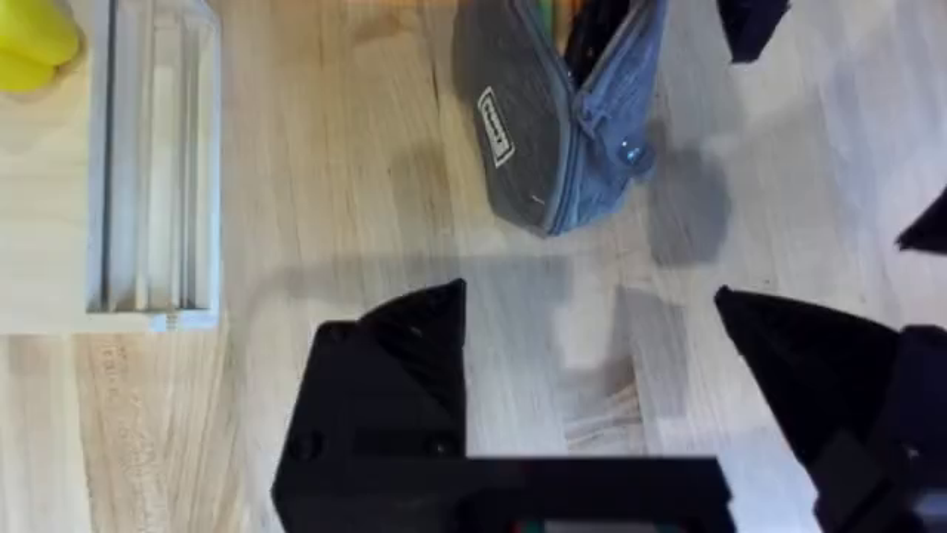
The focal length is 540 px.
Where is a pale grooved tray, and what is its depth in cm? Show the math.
Position in the image: (148, 163)
Edges: (89, 155), (219, 157)
Apparent size = √((219 − 89)² + (157 − 155)²) = 130 px
True size ≈ 6.6 cm
Depth = focal length × true size ÷ apparent size = 540 × 6.6 ÷ 130 = 27.4 cm
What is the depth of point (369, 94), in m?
0.326
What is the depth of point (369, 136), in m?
0.324
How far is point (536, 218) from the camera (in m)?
0.277
